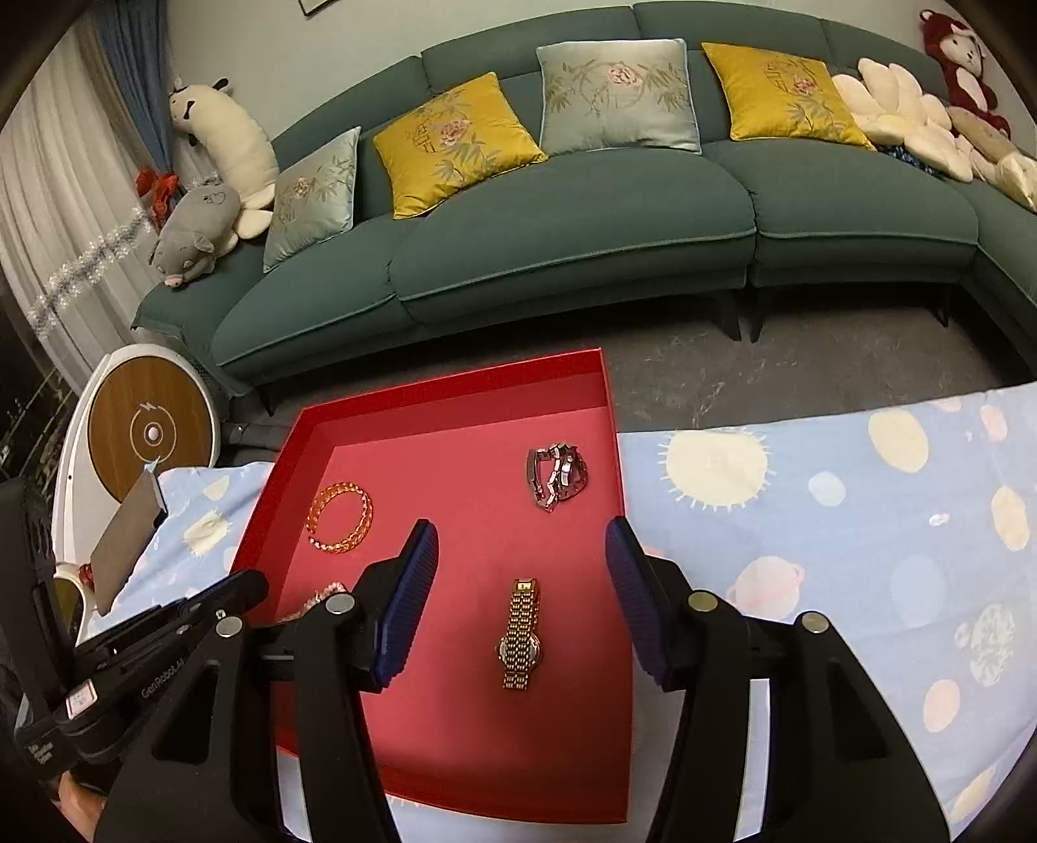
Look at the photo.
the red tray seen at [454, 401] distance from the gold watch seen at [522, 635] - 16 cm.
required jaw opening for the silver watch seen at [558, 476] - 4 cm.
the red tray observed depth - 27 cm.
viewer distance to the gold watch seen at [522, 635] - 17 cm.
